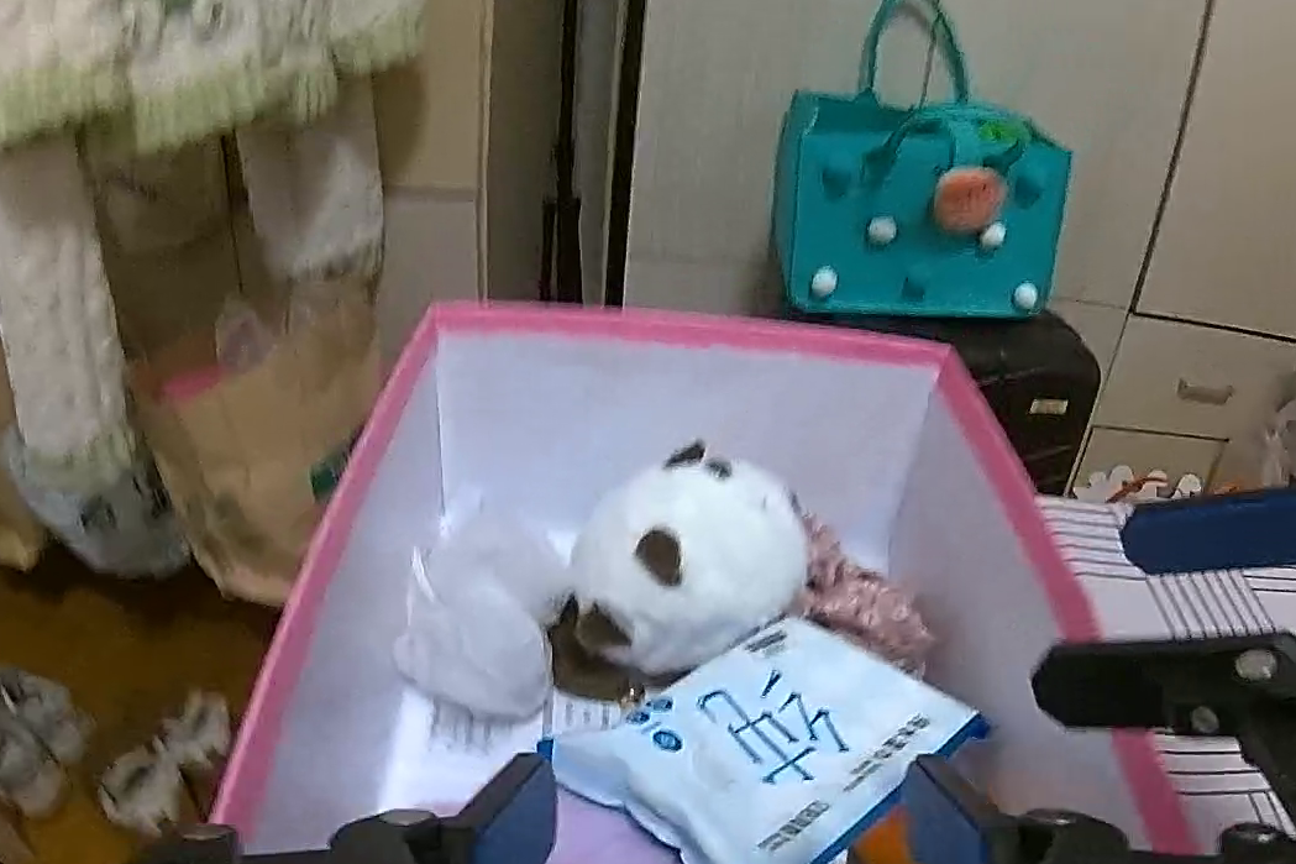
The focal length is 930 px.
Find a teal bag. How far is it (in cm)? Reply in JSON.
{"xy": [933, 204], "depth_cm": 85.9}
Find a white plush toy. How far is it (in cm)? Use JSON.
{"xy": [686, 556], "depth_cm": 29.1}
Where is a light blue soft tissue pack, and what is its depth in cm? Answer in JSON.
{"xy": [782, 745], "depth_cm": 25.9}
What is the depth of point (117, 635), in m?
1.124
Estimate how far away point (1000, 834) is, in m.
0.105
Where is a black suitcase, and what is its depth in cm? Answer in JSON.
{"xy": [1035, 372], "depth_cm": 93.8}
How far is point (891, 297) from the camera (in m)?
0.927
